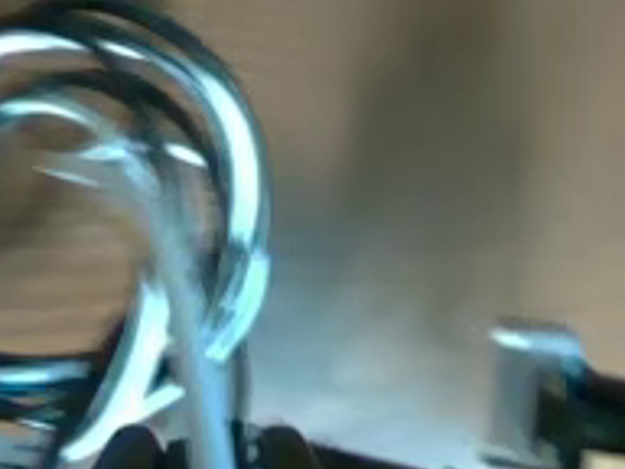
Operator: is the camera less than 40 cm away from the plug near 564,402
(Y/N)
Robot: Y
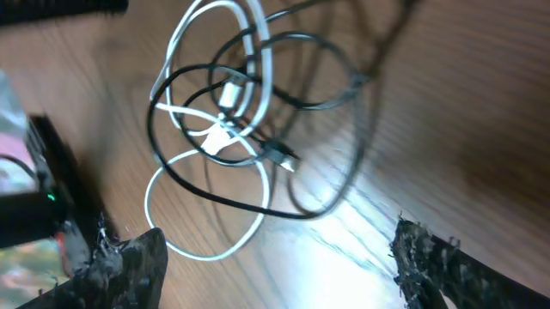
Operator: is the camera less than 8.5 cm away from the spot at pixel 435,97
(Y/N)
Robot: N
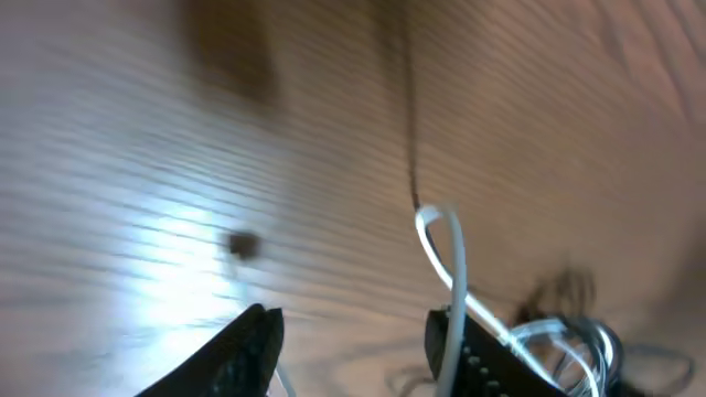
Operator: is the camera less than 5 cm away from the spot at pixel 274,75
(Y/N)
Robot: N
